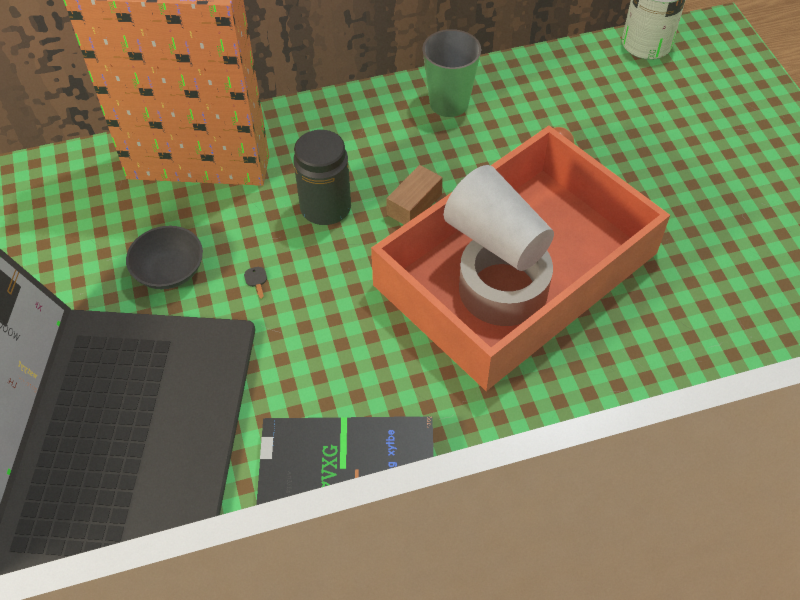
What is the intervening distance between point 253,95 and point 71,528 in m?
0.548

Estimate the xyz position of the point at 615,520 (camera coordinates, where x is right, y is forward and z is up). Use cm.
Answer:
(18.7, 84.3, -19.1)

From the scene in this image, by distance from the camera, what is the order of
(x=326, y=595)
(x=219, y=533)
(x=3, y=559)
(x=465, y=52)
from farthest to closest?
(x=465, y=52), (x=3, y=559), (x=326, y=595), (x=219, y=533)

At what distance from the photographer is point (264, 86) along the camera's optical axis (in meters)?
1.707

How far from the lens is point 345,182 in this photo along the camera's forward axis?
1.205 m

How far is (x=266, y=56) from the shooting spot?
5.431 ft

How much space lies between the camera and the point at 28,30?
148.4 cm

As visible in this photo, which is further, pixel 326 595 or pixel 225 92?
pixel 225 92

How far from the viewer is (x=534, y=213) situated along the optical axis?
111.4cm

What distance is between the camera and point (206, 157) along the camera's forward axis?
4.111 ft

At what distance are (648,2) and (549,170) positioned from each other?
28.8cm

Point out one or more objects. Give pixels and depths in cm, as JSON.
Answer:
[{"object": "block", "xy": [414, 195], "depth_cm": 123.5}, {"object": "cup", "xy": [450, 81], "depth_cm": 129.7}]

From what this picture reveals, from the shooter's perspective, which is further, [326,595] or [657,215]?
[657,215]

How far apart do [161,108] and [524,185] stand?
0.474m

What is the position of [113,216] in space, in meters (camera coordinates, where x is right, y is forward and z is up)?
(-0.373, 1.263, 0.109)

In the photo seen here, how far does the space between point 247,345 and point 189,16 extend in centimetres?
37.5

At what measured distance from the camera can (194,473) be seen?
1043 mm

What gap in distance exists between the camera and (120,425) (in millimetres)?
1076
